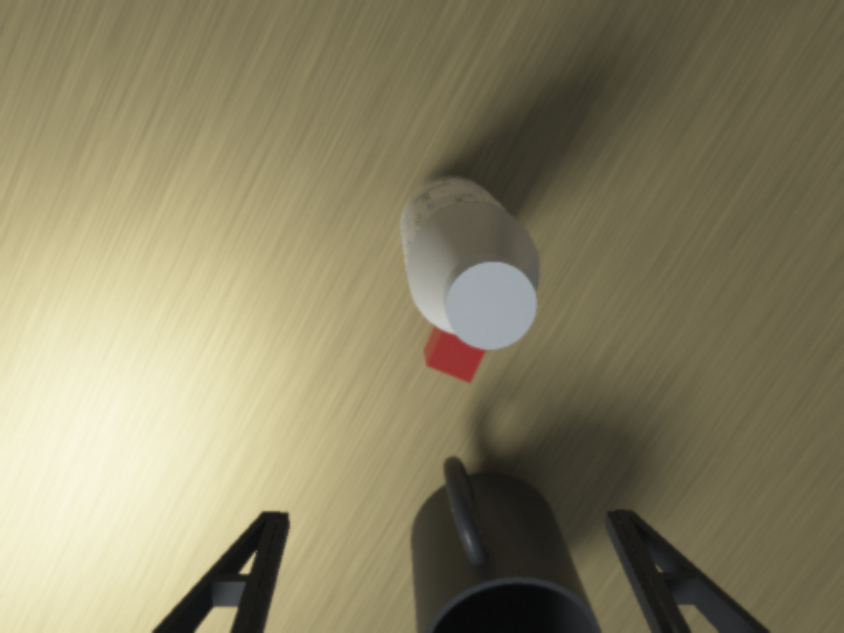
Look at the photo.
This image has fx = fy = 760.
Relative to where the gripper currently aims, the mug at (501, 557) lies 3.6 centimetres to the right and 12.5 centimetres down.
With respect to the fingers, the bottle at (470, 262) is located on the right.
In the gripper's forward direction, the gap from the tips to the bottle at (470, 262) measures 9.9 centimetres.
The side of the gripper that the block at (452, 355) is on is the right.
